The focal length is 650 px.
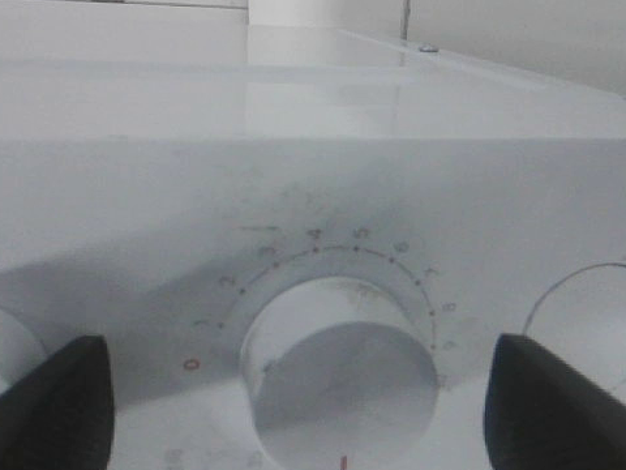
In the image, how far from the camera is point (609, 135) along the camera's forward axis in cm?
14.0

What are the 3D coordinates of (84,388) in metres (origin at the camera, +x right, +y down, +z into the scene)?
(-0.037, 0.025, 0.107)

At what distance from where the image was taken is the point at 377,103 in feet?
0.533

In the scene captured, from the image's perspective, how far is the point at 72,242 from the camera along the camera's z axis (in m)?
0.118

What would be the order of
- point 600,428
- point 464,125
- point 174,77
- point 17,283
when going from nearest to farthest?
1. point 600,428
2. point 17,283
3. point 464,125
4. point 174,77

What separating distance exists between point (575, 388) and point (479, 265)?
43 millimetres

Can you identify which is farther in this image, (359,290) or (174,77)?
(174,77)

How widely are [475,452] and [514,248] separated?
0.172ft

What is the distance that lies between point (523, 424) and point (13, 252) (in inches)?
3.62

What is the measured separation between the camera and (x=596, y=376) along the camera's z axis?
159 millimetres

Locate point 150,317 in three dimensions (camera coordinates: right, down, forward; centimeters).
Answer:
(-3.2, 1.6, 12.7)

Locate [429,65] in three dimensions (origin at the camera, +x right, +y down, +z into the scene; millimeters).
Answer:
(46, -67, 256)

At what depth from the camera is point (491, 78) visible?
225mm

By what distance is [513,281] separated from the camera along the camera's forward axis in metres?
0.143

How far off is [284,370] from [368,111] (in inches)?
2.57

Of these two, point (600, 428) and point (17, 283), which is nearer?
point (600, 428)

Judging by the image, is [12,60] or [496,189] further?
[12,60]

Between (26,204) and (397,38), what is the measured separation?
307mm

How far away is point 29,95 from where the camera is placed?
0.473 feet

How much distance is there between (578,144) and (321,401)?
0.074 metres

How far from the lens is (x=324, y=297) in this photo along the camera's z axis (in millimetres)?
126

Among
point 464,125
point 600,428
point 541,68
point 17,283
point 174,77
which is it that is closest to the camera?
point 600,428

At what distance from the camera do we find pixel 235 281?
12.9 cm
